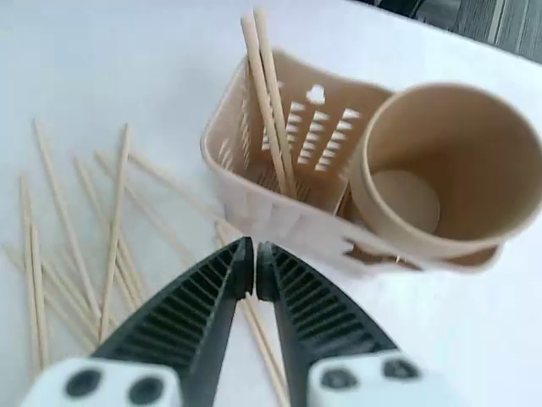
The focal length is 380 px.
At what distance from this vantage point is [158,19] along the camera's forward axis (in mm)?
386

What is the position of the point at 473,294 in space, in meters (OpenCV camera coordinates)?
(0.171, 0.079, 0.318)

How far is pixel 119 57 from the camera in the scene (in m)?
0.374

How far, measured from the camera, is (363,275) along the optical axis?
0.321 meters

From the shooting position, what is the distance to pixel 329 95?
0.225m

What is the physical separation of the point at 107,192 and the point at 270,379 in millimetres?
208

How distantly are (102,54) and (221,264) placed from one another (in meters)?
0.334

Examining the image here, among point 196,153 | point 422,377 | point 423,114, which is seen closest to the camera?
point 422,377

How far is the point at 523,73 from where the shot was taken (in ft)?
1.212

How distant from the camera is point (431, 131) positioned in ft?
0.621

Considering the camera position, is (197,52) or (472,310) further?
(197,52)

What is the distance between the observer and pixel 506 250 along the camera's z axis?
0.328 metres

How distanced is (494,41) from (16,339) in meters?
1.537

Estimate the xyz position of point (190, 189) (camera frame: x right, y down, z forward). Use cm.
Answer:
(-6.8, -0.8, 34.0)

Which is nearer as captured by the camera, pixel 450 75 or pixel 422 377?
pixel 422 377

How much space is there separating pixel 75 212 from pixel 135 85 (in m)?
0.130

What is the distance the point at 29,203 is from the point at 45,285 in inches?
2.90

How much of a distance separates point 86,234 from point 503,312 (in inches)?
13.85

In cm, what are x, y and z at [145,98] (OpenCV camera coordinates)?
(-11.4, -9.4, 36.3)

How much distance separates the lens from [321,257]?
32.5cm

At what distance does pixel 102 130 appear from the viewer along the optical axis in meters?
0.354

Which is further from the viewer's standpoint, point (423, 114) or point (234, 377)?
point (234, 377)

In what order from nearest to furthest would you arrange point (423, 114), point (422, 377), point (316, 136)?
point (422, 377)
point (423, 114)
point (316, 136)
